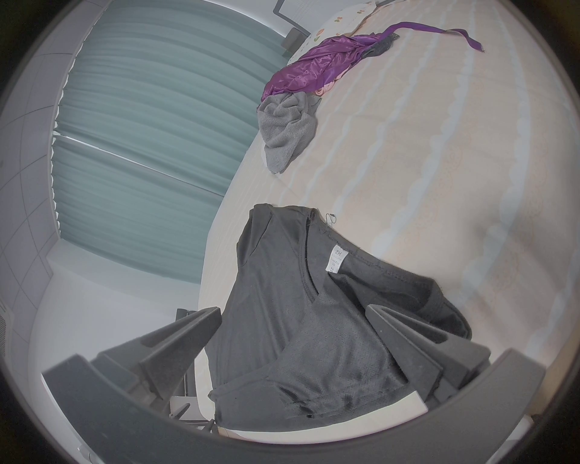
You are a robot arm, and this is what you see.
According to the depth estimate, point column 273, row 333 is 0.206 m from the camera.
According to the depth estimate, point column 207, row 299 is 0.645 m from the camera.
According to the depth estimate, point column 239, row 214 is 0.583 m from the camera.
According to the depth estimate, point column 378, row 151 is 0.164 m from the camera.
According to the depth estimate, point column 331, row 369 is 0.120 m from the camera.
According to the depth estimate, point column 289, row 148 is 0.315 m from the camera.
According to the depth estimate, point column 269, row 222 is 0.327 m from the camera.
